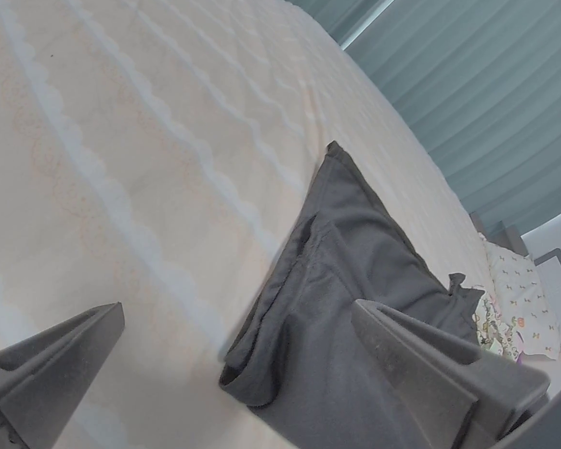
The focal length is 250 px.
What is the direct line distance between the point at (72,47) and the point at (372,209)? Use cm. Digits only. 35.9
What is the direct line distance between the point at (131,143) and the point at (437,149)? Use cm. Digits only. 176.5
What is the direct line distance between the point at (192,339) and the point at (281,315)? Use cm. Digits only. 5.5
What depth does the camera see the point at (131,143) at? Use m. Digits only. 0.139
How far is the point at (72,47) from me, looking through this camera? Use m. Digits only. 0.123
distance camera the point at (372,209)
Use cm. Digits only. 31.3
